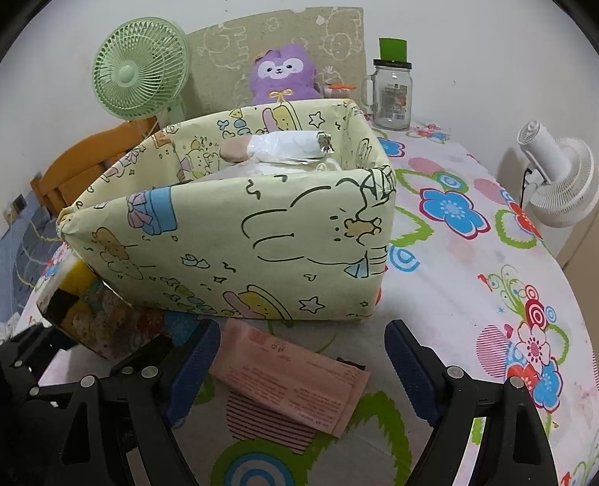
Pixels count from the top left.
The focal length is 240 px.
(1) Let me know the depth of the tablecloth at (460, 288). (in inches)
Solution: 5.7 inches, roughly.
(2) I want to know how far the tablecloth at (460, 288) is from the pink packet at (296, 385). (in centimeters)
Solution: About 13.0 centimeters, straight-line.
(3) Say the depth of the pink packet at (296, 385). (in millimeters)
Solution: It's roughly 107 millimeters from the lens.
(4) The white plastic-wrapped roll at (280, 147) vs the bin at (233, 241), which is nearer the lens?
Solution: Looks like the bin.
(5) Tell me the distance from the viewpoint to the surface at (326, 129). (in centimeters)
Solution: The depth is 19.3 centimeters.
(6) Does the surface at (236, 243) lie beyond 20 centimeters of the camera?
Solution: no
